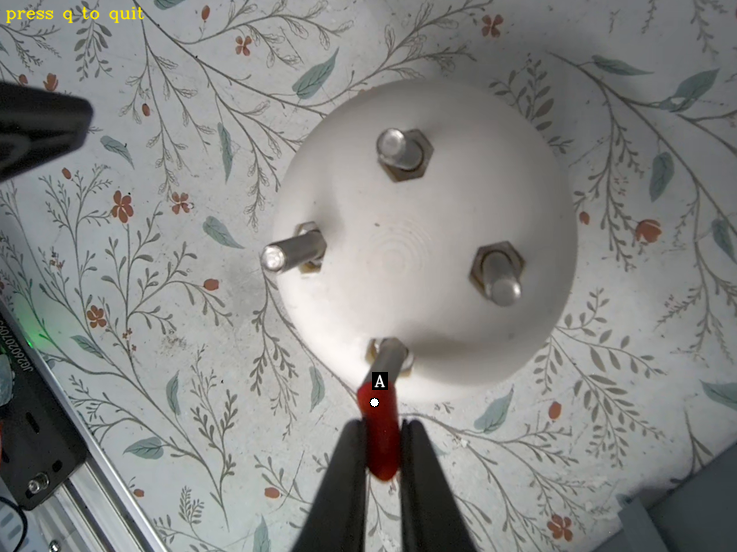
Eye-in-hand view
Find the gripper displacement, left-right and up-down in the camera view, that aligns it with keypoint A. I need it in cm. Left 0.3 centimetres, up 1.7 centimetres.
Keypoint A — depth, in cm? About 8.4 centimetres.
